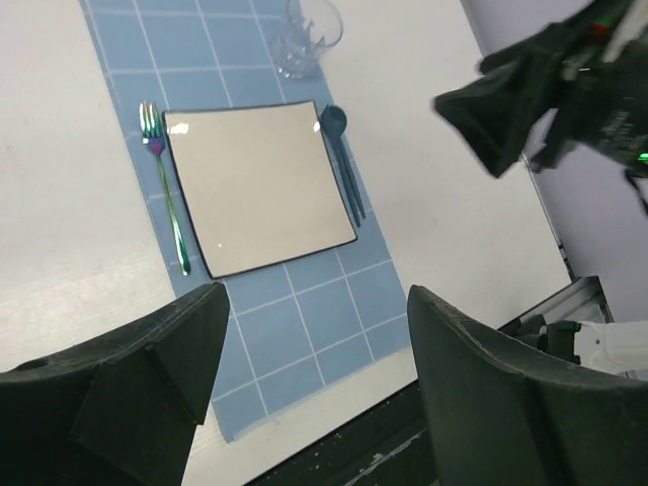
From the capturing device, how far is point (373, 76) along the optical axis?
0.67 metres

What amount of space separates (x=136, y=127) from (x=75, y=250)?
162 mm

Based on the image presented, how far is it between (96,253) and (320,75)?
1.349 feet

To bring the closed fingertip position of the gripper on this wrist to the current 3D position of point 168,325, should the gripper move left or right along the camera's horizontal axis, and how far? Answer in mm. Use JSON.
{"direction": "left", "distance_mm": 35}

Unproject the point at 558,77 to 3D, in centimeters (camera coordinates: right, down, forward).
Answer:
(11.3, -8.3, 19.2)

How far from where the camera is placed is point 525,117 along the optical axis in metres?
0.22

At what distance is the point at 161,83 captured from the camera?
49.8 centimetres

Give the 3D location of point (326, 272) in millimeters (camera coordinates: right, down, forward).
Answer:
(-3, 36, 551)

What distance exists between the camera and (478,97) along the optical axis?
247mm

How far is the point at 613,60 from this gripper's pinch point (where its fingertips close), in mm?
175

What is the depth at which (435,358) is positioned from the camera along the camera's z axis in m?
0.11

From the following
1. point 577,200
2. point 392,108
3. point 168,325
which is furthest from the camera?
point 577,200

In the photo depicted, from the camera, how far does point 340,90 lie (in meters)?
0.63

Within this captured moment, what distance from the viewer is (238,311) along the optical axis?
485 mm

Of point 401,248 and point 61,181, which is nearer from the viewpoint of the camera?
point 61,181

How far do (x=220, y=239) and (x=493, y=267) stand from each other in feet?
1.60

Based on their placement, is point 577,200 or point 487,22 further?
point 487,22

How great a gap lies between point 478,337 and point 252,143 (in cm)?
48.1

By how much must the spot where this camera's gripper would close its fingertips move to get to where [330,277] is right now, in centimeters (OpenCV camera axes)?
(0.8, 2.7, 40.2)

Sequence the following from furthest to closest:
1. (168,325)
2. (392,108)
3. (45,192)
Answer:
(392,108) > (45,192) > (168,325)

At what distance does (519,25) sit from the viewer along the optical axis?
809 mm

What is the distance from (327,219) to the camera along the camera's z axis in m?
0.55

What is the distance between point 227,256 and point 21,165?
23.3 centimetres

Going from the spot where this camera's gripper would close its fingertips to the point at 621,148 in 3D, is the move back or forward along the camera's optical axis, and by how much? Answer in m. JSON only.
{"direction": "forward", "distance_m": 0.055}

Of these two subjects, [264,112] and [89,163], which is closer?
[89,163]

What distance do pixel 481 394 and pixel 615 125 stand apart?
194 mm

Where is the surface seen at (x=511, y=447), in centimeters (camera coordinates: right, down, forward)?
(3.0, 3.3, 6.5)
